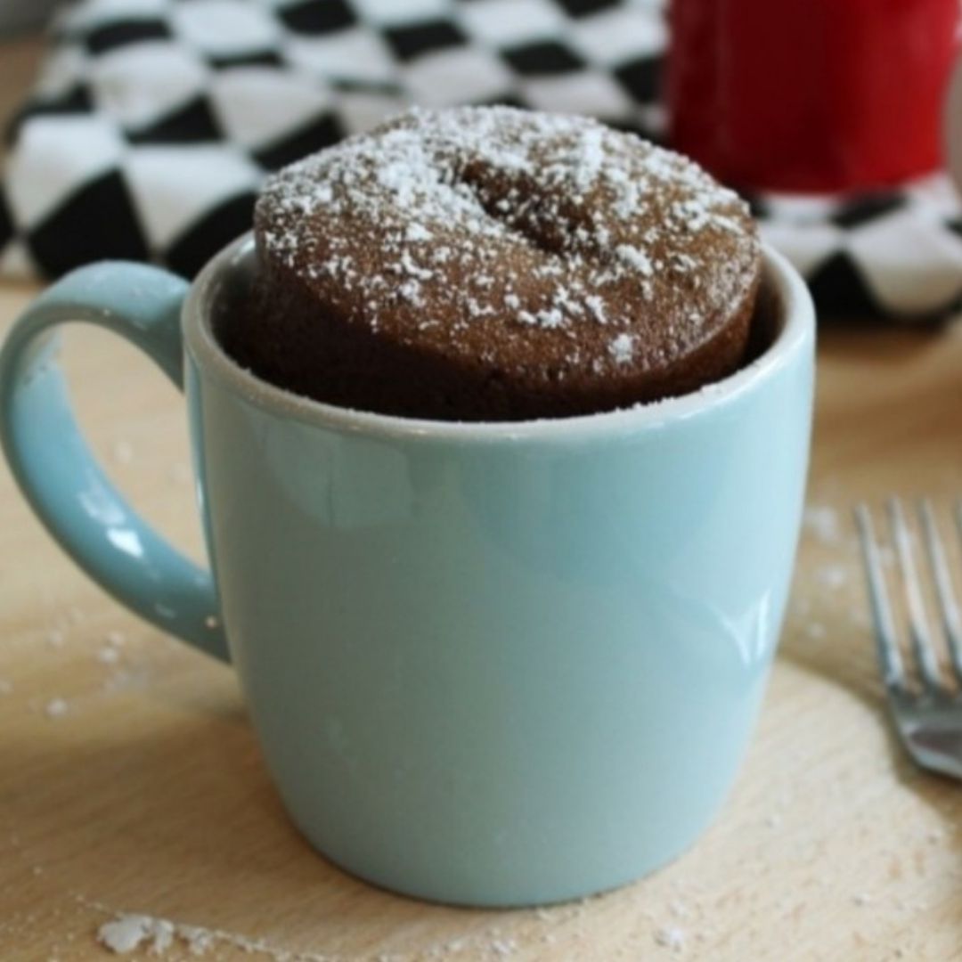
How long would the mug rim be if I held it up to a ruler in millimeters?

78 mm

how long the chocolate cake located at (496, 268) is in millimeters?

68 mm

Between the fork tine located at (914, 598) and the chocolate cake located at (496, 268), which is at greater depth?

the fork tine

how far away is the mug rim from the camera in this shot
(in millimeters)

350 mm

